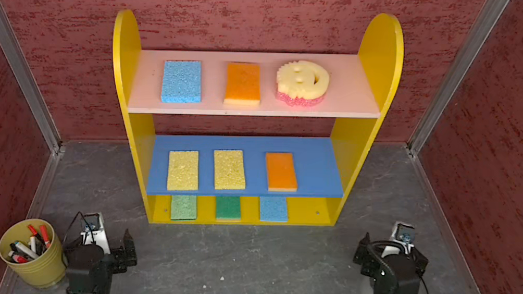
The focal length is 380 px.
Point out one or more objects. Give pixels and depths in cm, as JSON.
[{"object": "tan sponge", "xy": [281, 168], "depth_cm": 97.0}, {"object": "tan sponge green scrub back", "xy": [228, 207], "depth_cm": 104.4}]
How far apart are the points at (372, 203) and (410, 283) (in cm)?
47.6
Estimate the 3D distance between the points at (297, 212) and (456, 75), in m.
0.58
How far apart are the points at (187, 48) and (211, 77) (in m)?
0.26
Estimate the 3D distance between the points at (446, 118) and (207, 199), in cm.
75.7
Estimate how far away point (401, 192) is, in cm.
111.2
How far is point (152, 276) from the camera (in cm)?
94.1
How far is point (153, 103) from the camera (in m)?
0.74
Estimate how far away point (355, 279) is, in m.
0.95
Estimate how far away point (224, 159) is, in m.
0.99
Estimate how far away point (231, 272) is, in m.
0.95
